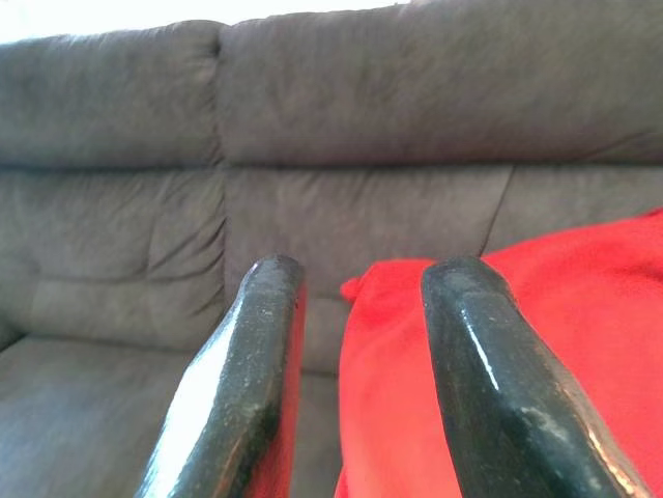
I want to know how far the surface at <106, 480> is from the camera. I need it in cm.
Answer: 52.7 cm from the camera.
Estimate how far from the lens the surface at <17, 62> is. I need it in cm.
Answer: 67.8 cm, roughly.
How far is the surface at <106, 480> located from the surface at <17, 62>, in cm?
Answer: Best guess: 65.4 cm.
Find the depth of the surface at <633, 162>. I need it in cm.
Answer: It's roughly 49.4 cm from the lens.
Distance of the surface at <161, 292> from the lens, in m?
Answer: 0.728 m, roughly.
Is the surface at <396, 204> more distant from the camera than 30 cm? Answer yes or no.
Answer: Yes.
